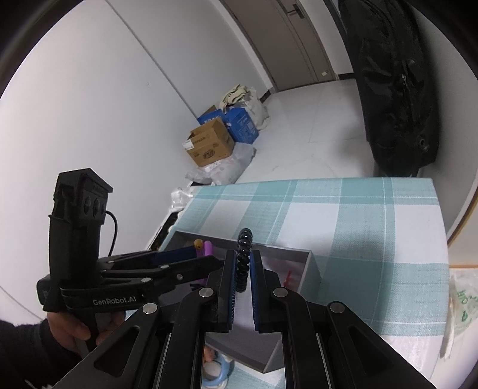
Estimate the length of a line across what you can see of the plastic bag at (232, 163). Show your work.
Physical size: about 42.6 cm
Edge pixels: (201, 183), (255, 150)
Size in the image = sqrt((255 - 201)^2 + (183 - 150)^2) = 63 px
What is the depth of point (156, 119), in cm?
100.5
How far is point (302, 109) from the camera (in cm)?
141.5
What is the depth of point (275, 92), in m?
2.107
